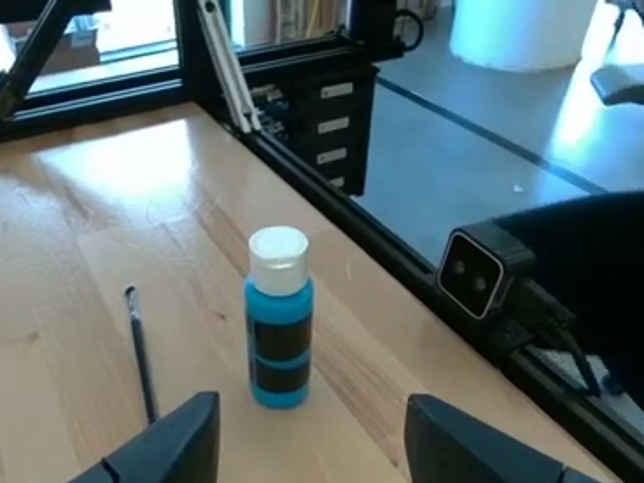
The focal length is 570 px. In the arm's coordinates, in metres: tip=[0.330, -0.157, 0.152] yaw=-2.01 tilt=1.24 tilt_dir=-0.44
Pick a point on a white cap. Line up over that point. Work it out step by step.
White cap: pixel (279, 244)
Going straight down, the gripper lands: below the picture
Error right in the picture: about -0.002 m
Error up in the picture: about 0.147 m
Picture right, in the arm's axes = (cos(yaw), sin(yaw)) = (cos(-2.01), sin(-2.01)) = (-0.425, -0.905)
Picture up, in the arm's axes = (-sin(yaw), cos(yaw)) = (0.905, -0.425)
Move = error right * picture right + error up * picture up = -0.002 * (-0.425, -0.905) + 0.147 * (0.905, -0.425) = (0.134, -0.061) m
Target = tip + move = (0.330, -0.157) + (0.134, -0.061) = (0.464, -0.218) m
Distance to move = sqrt(0.134^2 + (-0.061)^2) = 0.147 m
Already lined up (within 0.02 m)? 0.147 >= 0.02, so no
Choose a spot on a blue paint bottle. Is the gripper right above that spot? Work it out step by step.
Blue paint bottle: pixel (279, 284)
Going straight down, the gripper lands: below the picture
Error right in the picture: about -0.002 m
Error up in the picture: about 0.137 m
Picture right, in the arm's axes = (cos(yaw), sin(yaw)) = (cos(-2.01), sin(-2.01)) = (-0.425, -0.905)
Picture up, in the arm's axes = (-sin(yaw), cos(yaw)) = (0.905, -0.425)
Move = error right * picture right + error up * picture up = -0.002 * (-0.425, -0.905) + 0.137 * (0.905, -0.425) = (0.125, -0.056) m
Target = tip + move = (0.330, -0.157) + (0.125, -0.056) = (0.455, -0.213) m
Distance to move = sqrt(0.125^2 + (-0.056)^2) = 0.137 m
Lined up (within 0.02 m)? 0.137 >= 0.02, so no
